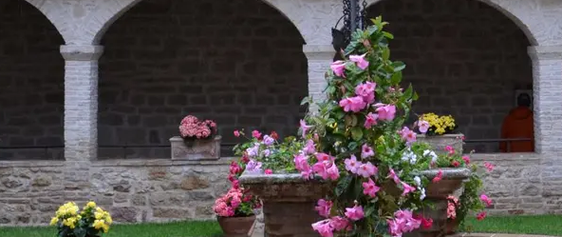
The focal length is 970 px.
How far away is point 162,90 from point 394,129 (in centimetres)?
1118

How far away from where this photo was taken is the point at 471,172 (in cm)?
702

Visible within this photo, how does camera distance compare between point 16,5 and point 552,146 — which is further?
point 16,5

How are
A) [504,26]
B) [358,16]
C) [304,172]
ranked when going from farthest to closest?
[504,26] > [358,16] > [304,172]

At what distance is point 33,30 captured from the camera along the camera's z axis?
17.0m

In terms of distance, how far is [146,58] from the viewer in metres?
17.0

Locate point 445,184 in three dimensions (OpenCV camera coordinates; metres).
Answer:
(1.16, 0.46, 6.80)

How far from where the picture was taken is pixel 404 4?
55.2ft

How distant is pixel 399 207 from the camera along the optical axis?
20.4 ft

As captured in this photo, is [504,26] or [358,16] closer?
[358,16]

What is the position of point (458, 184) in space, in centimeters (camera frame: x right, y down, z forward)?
(126, 47, 687)

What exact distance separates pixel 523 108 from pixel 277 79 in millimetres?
4291

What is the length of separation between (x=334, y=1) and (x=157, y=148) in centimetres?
511

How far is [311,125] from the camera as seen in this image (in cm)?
636

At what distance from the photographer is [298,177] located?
662 cm

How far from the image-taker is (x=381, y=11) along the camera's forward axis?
630 inches

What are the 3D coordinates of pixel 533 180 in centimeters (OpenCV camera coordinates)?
(365, 89, 1380)

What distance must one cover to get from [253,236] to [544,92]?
4634 millimetres

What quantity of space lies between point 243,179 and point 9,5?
36.8 ft

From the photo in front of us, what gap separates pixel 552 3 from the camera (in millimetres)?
13641

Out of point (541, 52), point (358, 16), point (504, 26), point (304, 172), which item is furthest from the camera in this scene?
point (504, 26)

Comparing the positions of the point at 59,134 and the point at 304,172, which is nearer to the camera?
the point at 304,172

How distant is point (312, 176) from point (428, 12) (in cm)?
1089
